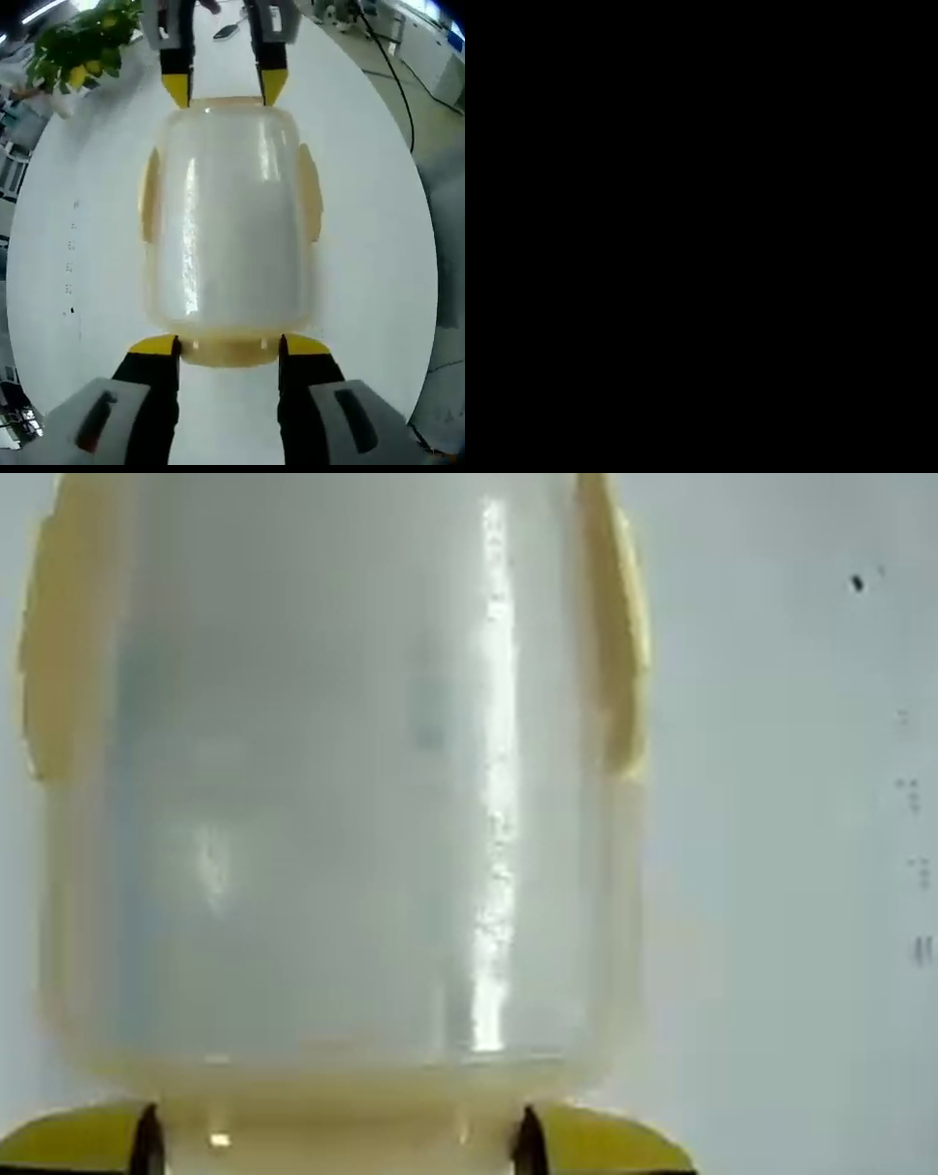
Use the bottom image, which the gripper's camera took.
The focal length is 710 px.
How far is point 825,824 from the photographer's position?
31.7 cm

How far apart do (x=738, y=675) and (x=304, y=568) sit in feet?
0.693

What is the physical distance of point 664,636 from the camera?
295 millimetres

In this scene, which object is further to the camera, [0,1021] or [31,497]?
[31,497]

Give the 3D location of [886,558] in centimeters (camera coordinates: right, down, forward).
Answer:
(28.0, -16.3, 38.4)

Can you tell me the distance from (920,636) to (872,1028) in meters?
0.244

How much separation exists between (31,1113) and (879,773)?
0.410m

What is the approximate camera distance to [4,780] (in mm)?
193

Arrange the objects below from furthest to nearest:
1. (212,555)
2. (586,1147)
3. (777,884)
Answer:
(777,884) > (212,555) > (586,1147)

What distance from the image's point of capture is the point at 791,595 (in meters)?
0.334

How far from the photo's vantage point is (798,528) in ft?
1.146

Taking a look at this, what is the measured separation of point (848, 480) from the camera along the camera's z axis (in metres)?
0.385

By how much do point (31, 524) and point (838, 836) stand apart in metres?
0.376

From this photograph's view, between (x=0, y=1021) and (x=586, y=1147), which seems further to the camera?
(x=0, y=1021)

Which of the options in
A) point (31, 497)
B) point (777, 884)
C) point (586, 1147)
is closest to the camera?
point (586, 1147)

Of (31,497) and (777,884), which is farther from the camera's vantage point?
(777,884)

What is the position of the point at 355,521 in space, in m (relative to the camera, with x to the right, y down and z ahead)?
(-0.030, -0.085, 0.185)

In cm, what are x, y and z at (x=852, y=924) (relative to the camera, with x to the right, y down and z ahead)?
(19.3, 5.0, 31.7)

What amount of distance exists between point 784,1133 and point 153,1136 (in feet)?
0.965

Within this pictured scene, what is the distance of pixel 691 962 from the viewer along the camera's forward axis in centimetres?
27.6

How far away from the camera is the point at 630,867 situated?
263 millimetres

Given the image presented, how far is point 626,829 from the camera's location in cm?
26.3

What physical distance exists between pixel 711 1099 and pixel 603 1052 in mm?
62
